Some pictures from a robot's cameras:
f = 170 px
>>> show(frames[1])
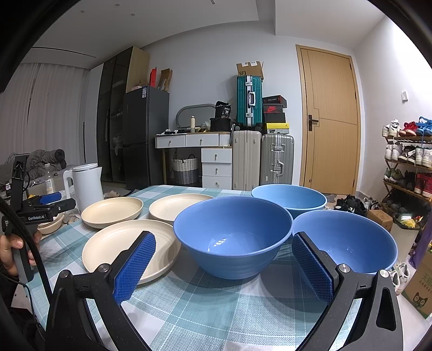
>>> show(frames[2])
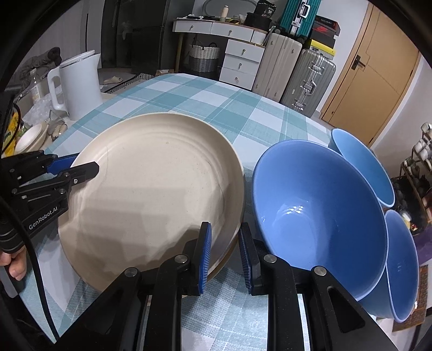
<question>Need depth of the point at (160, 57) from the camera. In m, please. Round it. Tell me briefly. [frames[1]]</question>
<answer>Roughly 2.4 meters from the viewpoint.</answer>
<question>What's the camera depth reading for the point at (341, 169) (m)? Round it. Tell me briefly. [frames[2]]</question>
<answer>The camera is 0.2 meters from the point at (341, 169).</answer>
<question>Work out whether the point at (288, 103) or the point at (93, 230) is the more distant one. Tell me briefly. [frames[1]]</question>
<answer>The point at (288, 103), by depth.</answer>
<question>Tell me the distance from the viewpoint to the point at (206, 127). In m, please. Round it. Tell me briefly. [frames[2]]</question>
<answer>I'd estimate 0.2 meters.</answer>
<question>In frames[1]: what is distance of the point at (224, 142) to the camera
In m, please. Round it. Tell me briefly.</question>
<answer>Estimated at 2.1 meters.</answer>
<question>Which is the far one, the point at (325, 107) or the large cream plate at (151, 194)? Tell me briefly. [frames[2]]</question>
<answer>That would be the point at (325, 107).</answer>
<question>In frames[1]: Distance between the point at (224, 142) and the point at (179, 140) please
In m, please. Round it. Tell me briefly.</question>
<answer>Around 0.6 meters, point to point.</answer>
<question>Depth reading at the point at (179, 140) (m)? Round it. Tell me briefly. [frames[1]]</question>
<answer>That's 2.1 meters.</answer>
